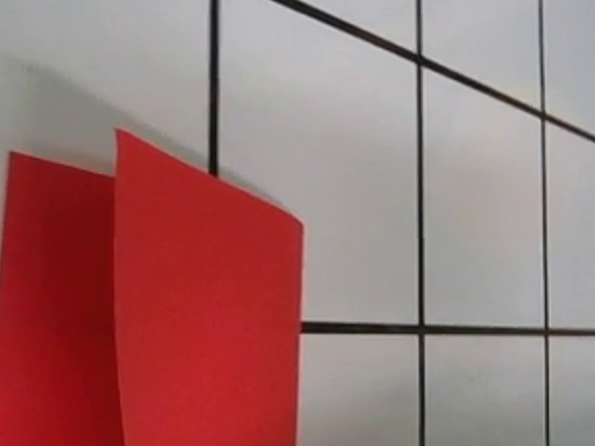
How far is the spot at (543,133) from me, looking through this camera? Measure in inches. Along the camera's viewing axis, the spot at (543,133) is 14.7 in out.
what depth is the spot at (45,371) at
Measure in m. Measured from the camera, the spot at (45,371) is 0.177 m away.
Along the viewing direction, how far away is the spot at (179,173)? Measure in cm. The spot at (179,173) appears at a camera distance of 20.9 cm.
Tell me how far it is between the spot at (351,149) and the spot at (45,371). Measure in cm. Between the spot at (351,149) and the spot at (45,371), the distance is 13.0 cm.
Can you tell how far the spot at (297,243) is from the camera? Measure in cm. The depth of the spot at (297,243) is 24.2 cm.
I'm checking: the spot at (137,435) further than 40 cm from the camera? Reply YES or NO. NO
